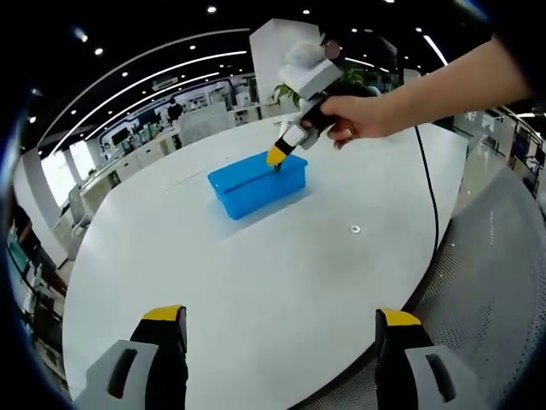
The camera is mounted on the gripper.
Estimate how far from the lens the surface at x=339, y=319 is. Use m. Use a full sentence.
The surface at x=339, y=319 has a depth from the camera of 0.160 m.
Which of the two, the surface at x=357, y=143 or the surface at x=194, y=247, is further from the camera? Use a full sentence.
Of the surface at x=357, y=143 and the surface at x=194, y=247, the more distant from the viewpoint is the surface at x=357, y=143.
Say the depth of the surface at x=180, y=182. Use m. Use a full sentence.
The camera sees the surface at x=180, y=182 at a depth of 0.477 m.
Find out if the surface at x=378, y=190 is farther than 0.1 m from the camera
Yes or no?
Yes.
I want to know how far the surface at x=203, y=96 is from the camera. Use m. Use a full sentence.
From the viewpoint of this photo, the surface at x=203, y=96 is 3.724 m away.
Find the depth of the surface at x=314, y=354. Use m. Use a full sentence.
Along the camera's viewing axis, the surface at x=314, y=354 is 0.137 m out.
